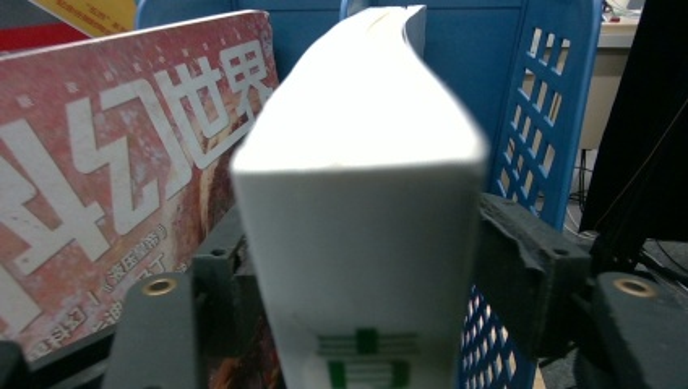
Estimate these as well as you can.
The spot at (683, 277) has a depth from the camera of 1137 millimetres.
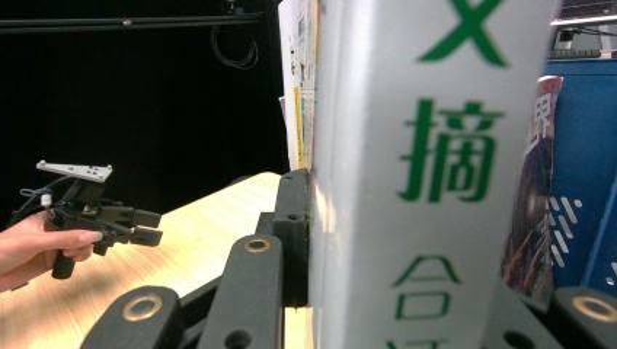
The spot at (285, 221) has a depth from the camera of 83 millimetres.
